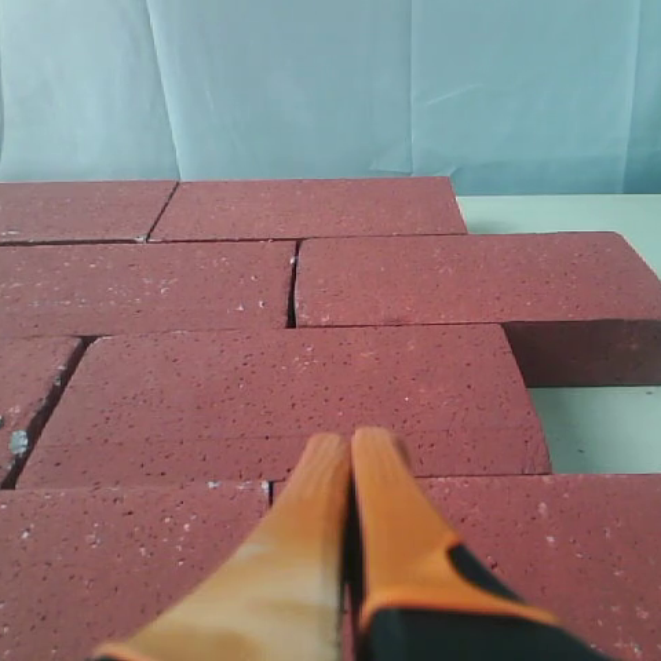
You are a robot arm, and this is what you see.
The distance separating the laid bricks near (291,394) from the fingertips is 233 millimetres.
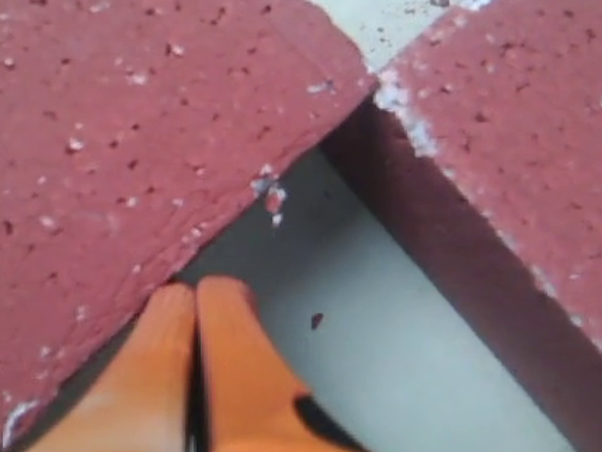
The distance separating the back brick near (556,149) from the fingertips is 70 millimetres.
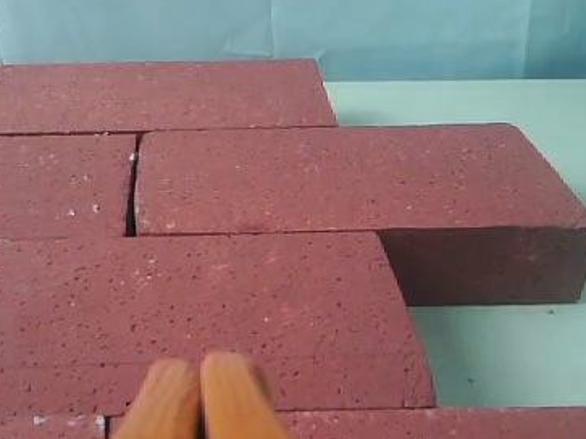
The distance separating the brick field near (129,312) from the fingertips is 232 millimetres.
